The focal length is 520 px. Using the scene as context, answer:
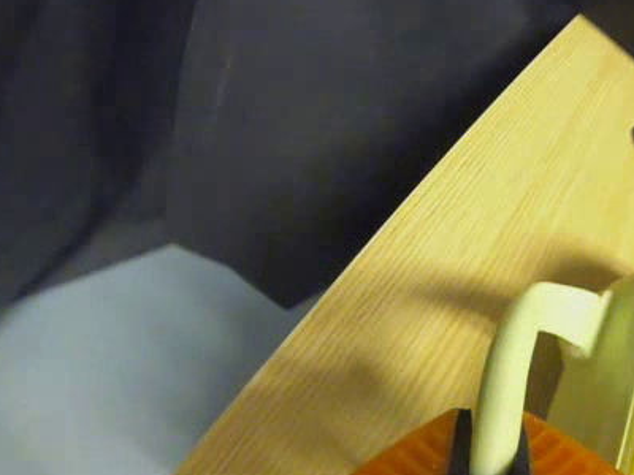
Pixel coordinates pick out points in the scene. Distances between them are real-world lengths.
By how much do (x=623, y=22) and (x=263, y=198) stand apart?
643mm

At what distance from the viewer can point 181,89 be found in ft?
2.422

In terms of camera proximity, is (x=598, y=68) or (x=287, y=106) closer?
(x=598, y=68)

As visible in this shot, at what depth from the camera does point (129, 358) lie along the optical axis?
986mm

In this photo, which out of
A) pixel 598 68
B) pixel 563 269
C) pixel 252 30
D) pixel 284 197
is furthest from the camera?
pixel 284 197

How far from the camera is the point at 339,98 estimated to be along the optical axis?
0.682m

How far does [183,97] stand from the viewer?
2.458 ft

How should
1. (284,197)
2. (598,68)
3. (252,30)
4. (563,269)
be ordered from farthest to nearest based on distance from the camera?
(284,197), (252,30), (598,68), (563,269)

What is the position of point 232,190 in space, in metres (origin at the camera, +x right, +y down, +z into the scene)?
(-0.153, -0.089, 0.890)

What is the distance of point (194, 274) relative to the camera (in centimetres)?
108.0

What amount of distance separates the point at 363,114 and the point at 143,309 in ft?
2.177

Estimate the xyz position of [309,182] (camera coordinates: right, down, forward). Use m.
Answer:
(-0.013, -0.099, 0.822)

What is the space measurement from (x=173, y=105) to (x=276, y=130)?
0.601 ft

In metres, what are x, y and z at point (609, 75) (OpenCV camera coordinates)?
(0.302, -0.200, 0.447)

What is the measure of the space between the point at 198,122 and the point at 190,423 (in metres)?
0.643

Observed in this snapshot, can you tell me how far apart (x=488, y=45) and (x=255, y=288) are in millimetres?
765

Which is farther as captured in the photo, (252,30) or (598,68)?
(252,30)

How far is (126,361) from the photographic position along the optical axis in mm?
981

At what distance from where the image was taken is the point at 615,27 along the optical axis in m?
0.459

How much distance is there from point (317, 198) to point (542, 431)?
0.744 meters

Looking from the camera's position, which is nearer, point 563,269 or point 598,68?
point 563,269

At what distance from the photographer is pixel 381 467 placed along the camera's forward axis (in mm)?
113

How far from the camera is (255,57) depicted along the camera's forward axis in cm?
65.2
